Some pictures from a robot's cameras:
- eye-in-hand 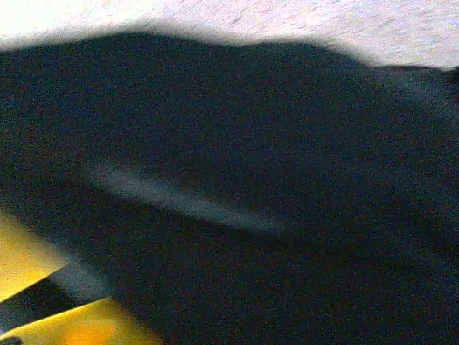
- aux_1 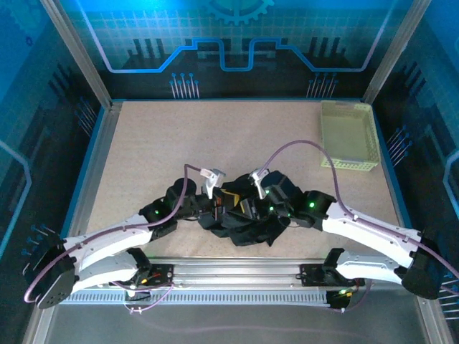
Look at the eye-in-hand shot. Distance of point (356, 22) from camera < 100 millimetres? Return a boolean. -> false
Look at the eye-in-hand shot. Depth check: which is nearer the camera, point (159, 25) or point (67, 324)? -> point (67, 324)
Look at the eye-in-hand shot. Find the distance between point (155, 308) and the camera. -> about 64 millimetres
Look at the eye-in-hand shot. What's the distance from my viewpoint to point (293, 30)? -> about 292 millimetres
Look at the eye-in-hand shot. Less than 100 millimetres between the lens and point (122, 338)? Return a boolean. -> true
